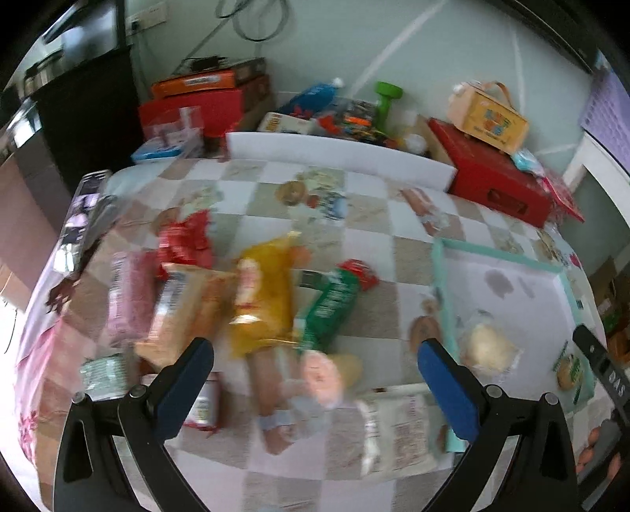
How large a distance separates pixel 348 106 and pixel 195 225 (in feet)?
1.650

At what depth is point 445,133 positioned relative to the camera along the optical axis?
17.57 inches

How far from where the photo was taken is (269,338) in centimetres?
17.8

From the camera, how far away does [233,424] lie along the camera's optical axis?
162 mm

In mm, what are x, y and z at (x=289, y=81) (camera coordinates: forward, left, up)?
(510, 66, 516)

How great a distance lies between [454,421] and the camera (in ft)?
0.213

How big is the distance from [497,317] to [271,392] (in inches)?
10.49

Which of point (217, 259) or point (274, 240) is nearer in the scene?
point (274, 240)

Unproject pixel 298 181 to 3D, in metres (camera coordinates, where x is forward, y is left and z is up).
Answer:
(0.329, 0.022, 0.128)

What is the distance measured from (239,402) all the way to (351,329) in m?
0.121

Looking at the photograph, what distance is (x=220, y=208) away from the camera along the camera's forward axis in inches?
11.43

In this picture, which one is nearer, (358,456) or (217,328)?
(358,456)

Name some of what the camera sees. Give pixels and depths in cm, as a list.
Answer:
- yellow bag (262, 299): 17.9 cm
- green packet (329, 309): 18.0 cm
- tan cracker pack (177, 315): 16.3 cm
- pink pack (128, 295): 17.7 cm
- white board (339, 158): 37.4 cm
- red bag (185, 240): 20.3 cm

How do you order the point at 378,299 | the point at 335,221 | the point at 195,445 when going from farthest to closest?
the point at 335,221 > the point at 378,299 > the point at 195,445

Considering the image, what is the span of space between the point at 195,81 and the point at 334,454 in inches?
26.18

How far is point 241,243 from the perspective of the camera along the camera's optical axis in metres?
0.264

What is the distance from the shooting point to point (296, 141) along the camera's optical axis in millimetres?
360

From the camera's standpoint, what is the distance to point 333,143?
0.356 m
